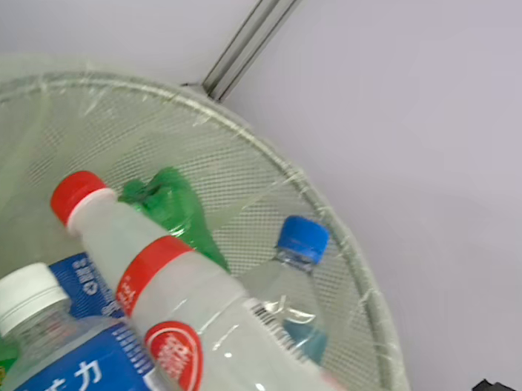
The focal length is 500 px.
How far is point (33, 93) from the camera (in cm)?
22.6
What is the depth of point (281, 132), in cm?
77.4
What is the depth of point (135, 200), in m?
0.307
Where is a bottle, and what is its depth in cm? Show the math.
Location: (230, 356)
Opposite edges: (172, 377), (251, 299)
Apparent size = sqrt((251 - 172)^2 + (377 - 299)^2) = 111 px
Actual size ≈ 4.6 cm
Distance from the camera = focal length * actual size / apparent size = 500 * 4.6 / 111 = 20.7 cm
